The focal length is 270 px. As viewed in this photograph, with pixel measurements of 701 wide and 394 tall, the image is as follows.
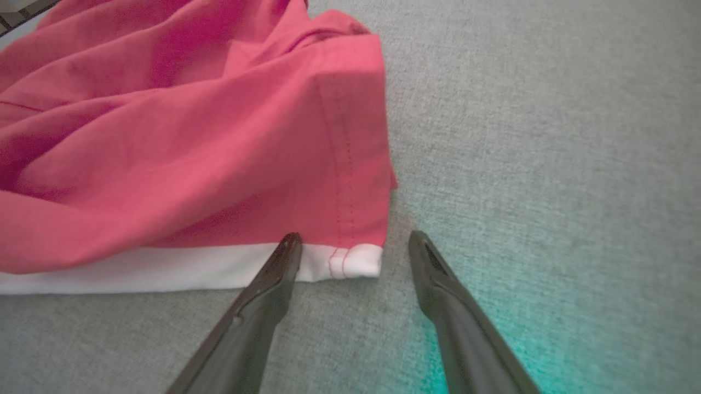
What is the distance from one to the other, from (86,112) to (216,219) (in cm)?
8.3

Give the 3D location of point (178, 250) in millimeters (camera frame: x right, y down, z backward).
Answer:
(-70, 13, -108)

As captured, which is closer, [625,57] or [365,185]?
[365,185]

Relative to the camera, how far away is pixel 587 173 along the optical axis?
10.4 cm

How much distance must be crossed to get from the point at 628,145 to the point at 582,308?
77mm

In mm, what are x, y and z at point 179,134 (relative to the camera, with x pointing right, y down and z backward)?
(-67, -33, -103)

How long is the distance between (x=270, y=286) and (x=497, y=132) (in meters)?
0.112

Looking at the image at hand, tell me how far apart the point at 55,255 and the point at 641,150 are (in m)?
0.229

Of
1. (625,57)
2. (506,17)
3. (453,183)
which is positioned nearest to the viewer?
(453,183)

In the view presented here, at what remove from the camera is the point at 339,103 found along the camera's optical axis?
0.077 m

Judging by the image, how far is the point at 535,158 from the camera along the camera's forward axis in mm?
109

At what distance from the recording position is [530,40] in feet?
0.485

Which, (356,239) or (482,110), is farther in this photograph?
(482,110)

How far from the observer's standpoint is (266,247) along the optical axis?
0.105 meters

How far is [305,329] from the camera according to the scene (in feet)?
0.312

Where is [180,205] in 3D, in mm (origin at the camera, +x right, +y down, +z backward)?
(-54, -4, -85)

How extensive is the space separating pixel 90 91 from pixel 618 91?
25.8 cm

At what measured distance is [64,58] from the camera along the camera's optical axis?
12.3 cm

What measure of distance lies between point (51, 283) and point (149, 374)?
0.067 meters

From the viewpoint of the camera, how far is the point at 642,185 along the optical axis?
10.0 cm

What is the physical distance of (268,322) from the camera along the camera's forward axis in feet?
0.246

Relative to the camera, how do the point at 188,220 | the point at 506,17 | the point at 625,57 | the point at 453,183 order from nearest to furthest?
the point at 188,220
the point at 453,183
the point at 625,57
the point at 506,17

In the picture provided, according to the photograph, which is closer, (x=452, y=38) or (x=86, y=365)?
(x=86, y=365)
